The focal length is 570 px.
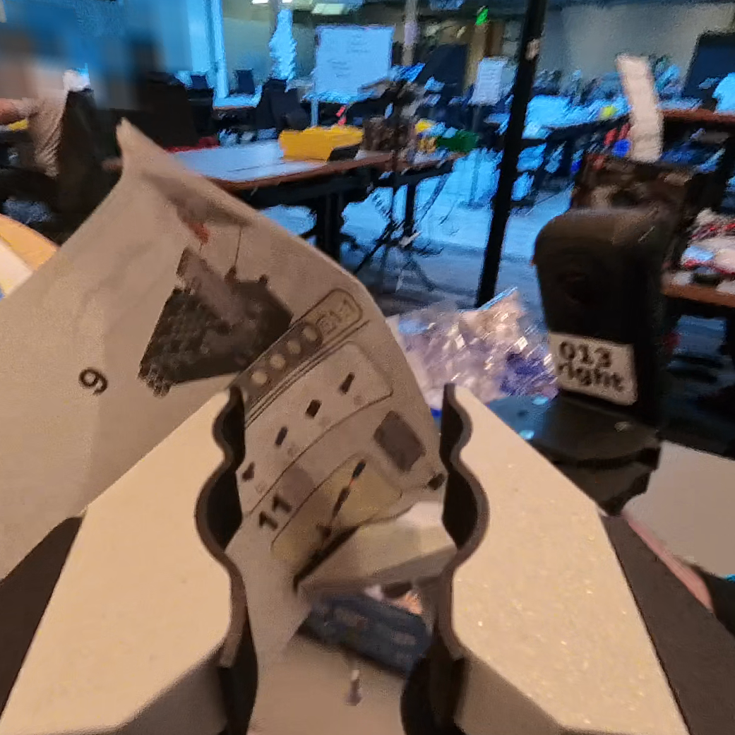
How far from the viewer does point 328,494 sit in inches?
6.77

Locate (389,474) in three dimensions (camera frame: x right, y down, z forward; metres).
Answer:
(0.006, 0.036, 0.181)

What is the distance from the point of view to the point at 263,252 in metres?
0.15

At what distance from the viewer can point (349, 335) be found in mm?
163

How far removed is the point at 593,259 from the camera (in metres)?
0.22

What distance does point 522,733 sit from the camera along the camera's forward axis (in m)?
0.06

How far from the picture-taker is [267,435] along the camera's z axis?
0.16 metres

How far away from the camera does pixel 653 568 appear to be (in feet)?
0.26

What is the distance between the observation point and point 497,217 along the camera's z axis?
1.63 m

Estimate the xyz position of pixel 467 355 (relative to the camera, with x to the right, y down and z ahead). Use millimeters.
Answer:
(110, -8, 656)

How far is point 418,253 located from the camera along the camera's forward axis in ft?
14.31
